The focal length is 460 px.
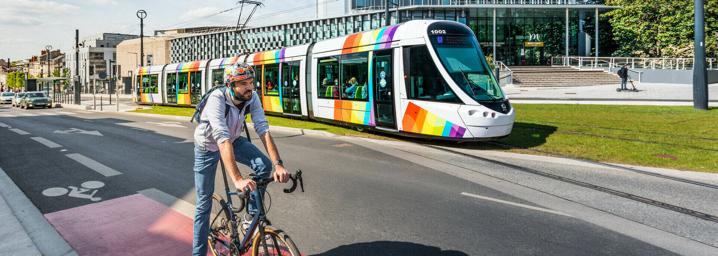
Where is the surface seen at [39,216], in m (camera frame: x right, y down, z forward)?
(-3.77, 1.05, 5.43)

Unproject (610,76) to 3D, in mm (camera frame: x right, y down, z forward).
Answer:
(20980, -4299, 38312)

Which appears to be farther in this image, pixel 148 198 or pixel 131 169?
pixel 131 169

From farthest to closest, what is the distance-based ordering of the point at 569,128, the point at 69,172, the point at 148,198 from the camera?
the point at 569,128
the point at 69,172
the point at 148,198

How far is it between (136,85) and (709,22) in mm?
46654

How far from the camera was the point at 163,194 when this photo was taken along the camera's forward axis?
21.3 ft

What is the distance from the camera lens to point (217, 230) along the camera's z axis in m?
3.98

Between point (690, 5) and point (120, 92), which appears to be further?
point (120, 92)

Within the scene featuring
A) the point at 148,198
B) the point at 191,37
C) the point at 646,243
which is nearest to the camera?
the point at 646,243

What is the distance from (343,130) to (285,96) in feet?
14.4

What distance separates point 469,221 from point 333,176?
9.75 ft

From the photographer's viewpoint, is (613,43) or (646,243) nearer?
(646,243)

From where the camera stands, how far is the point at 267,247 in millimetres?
3295

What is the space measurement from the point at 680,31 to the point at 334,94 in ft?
128

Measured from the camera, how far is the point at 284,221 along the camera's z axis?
5285 mm

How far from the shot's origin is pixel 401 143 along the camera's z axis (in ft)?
38.5

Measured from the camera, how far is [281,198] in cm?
630

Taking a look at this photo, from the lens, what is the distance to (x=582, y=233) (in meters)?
4.82

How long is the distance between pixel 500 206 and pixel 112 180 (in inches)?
240

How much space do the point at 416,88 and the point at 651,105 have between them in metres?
12.9

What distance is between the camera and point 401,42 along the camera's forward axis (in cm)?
1148

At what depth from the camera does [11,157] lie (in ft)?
32.5

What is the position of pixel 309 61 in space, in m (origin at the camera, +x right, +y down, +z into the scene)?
(-1.71, -2.30, 15.91)
